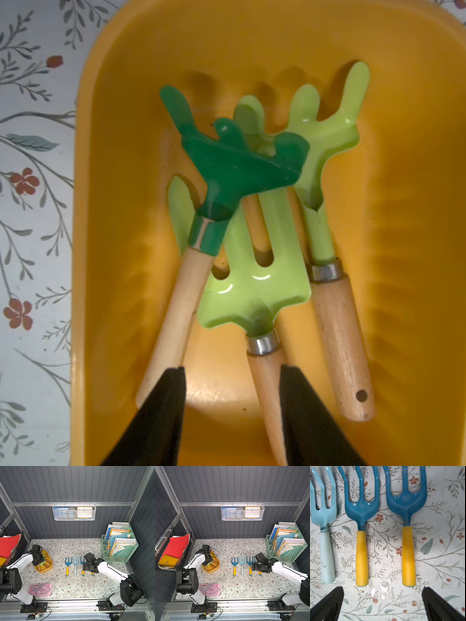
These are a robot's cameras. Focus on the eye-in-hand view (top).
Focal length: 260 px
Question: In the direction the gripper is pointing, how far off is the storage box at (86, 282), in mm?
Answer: Around 17 millimetres.

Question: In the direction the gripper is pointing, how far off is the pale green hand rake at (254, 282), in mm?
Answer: Around 63 millimetres.

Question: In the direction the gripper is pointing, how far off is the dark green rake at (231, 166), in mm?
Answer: Around 70 millimetres.

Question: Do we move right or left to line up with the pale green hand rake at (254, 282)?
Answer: Right.

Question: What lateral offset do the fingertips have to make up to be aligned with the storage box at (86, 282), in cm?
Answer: Left: 5.2 centimetres.

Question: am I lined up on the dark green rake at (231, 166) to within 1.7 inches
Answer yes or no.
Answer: No.

